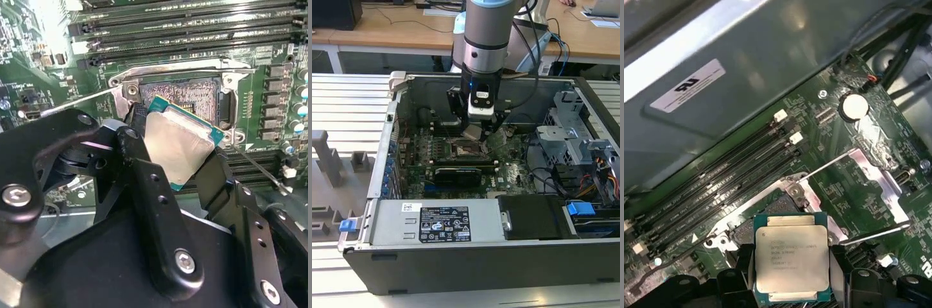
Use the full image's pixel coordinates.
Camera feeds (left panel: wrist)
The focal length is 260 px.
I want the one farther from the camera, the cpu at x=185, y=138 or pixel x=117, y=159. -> I'd go with the cpu at x=185, y=138.
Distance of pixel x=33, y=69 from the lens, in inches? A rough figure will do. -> I'd say 7 in.
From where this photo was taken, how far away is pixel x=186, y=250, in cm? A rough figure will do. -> Roughly 6 cm from the viewpoint.
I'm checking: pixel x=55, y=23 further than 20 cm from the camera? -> nope
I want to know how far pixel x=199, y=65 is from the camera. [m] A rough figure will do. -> 0.18 m from the camera.
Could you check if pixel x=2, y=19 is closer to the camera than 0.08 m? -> nope
